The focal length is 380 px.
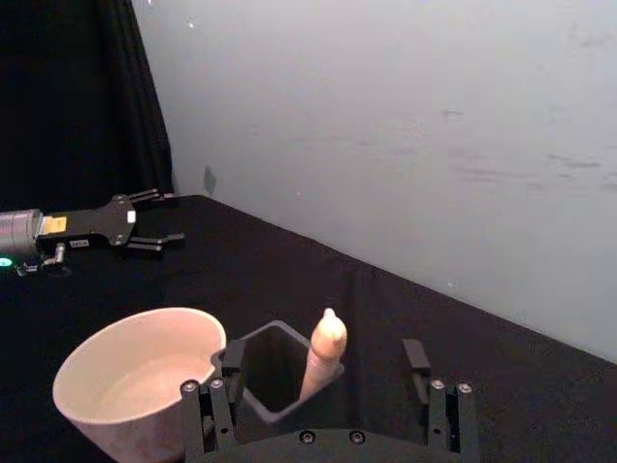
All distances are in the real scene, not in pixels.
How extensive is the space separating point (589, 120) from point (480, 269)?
18.6 centimetres

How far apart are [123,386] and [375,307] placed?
28.2 cm

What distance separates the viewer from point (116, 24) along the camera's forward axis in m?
0.908

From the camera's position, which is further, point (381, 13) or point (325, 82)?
point (325, 82)

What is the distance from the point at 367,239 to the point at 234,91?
382 millimetres

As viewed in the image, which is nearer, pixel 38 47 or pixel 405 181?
pixel 405 181

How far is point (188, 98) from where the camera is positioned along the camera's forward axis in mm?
863

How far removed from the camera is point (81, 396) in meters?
0.303

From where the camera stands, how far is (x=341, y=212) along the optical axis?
59.1 cm

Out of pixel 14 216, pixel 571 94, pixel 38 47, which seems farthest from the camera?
pixel 38 47

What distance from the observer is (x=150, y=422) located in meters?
0.255

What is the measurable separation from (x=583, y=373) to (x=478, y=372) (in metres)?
0.089

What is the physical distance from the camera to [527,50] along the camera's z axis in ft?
1.098

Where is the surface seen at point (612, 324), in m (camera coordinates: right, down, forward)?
(0.281, 0.086, 0.351)

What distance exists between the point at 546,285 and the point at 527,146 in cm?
14.3

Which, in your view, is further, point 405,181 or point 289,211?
point 289,211

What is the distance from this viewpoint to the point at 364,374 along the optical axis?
1.224 ft

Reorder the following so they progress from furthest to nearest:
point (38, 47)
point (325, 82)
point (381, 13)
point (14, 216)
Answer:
point (38, 47) > point (325, 82) > point (381, 13) > point (14, 216)

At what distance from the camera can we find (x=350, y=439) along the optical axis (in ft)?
0.323

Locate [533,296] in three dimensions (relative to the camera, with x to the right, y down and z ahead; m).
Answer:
(0.237, 0.069, 0.401)

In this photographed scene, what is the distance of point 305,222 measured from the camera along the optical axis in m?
0.676

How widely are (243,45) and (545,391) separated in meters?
0.637

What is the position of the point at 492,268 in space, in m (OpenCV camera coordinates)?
(0.206, 0.041, 0.428)
